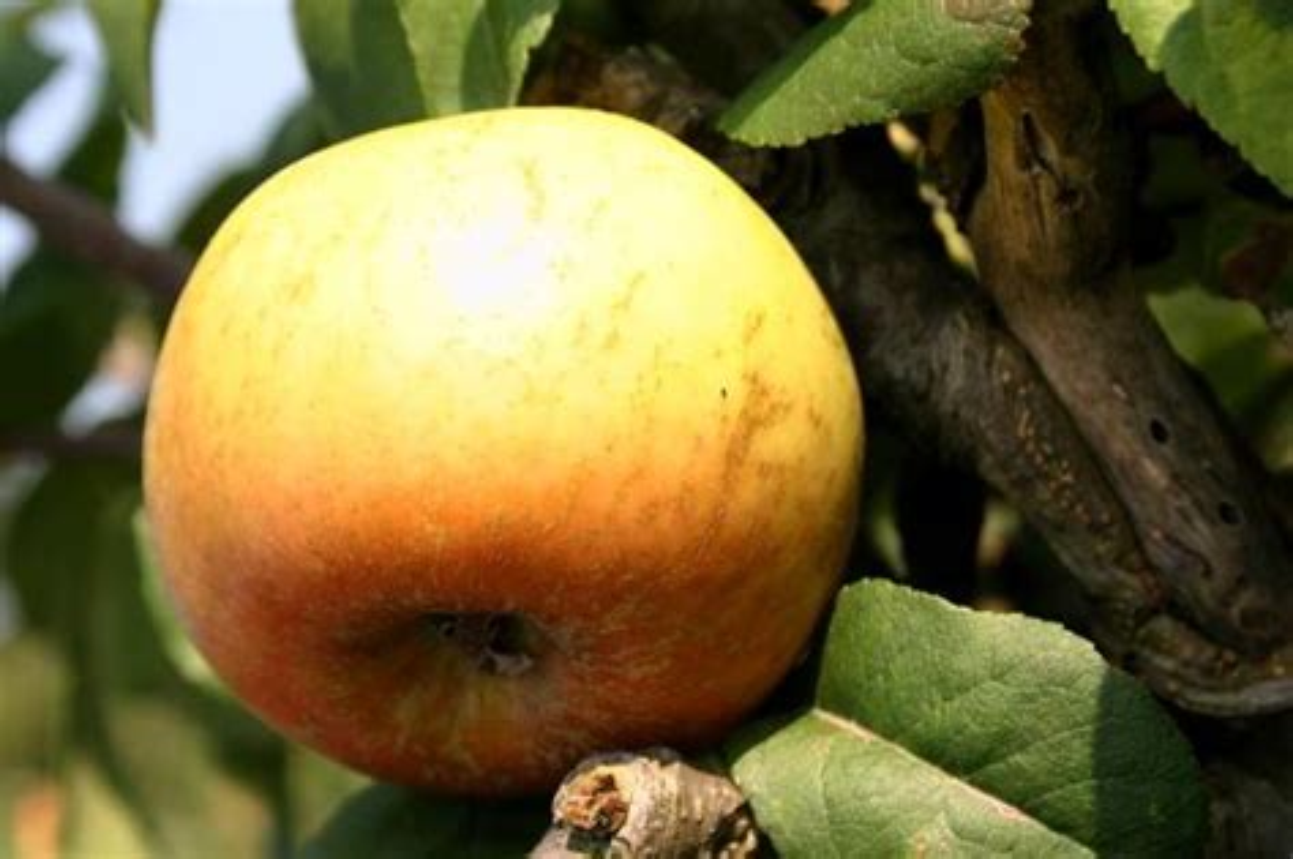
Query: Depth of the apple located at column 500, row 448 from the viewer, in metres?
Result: 0.393 m.
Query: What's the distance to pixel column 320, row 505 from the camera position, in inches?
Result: 15.6 in.
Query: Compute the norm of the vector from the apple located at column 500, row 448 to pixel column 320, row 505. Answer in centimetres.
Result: 2.0 cm.
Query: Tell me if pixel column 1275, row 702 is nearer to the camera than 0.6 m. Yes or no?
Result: Yes.
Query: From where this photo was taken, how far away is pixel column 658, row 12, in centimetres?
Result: 46.9 cm.
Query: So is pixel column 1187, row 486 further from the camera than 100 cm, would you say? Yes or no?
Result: No.
